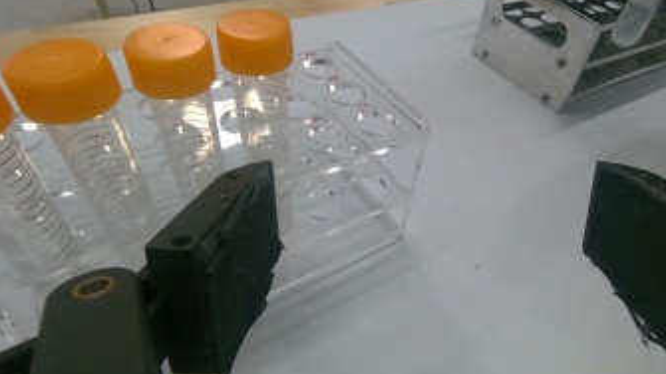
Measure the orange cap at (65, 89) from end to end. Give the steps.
Actual span: about 2.0 cm
Edges: (45, 42), (78, 119)
Span in pixels = sqrt((78 - 45)^2 + (119 - 42)^2) = 84 px
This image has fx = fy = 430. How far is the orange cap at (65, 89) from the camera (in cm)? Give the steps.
Distance from the camera = focal length * actual span / span in pixels = 430 * 2.0 / 84 = 10.2 cm
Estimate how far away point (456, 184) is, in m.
0.264
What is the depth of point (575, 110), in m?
0.342
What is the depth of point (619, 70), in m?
0.351
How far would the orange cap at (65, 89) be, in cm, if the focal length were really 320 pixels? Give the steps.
Distance from the camera = focal length * actual span / span in pixels = 320 * 2.0 / 84 = 7.6 cm
